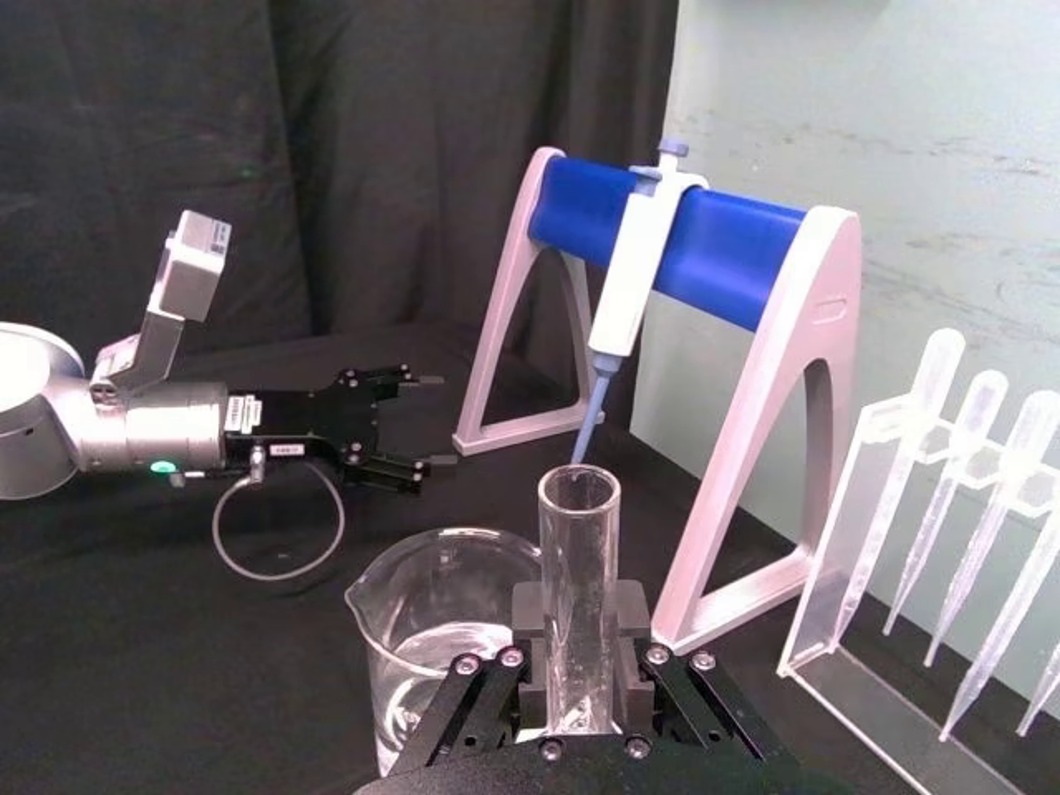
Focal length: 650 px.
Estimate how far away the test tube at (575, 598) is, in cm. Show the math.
True size ≈ 1.5 cm
Endpoints: (544, 598), (615, 598)
Size in the image = 615 - 544 = 71 px
Distance = focal length × true size / size in the image = 650 × 1.5 / 71 = 13.7 cm
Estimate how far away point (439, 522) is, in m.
0.527
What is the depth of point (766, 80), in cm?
76.7
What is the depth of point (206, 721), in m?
0.355
